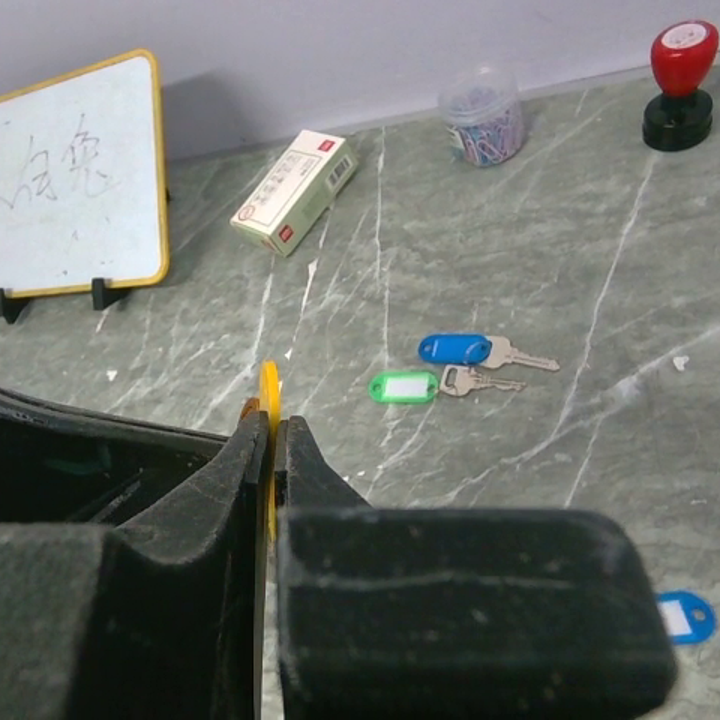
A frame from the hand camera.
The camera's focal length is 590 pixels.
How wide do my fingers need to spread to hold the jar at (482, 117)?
About 5.6 centimetres.
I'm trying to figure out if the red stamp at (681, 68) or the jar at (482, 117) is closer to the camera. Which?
The red stamp.
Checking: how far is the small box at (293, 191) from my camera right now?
About 50.2 centimetres.
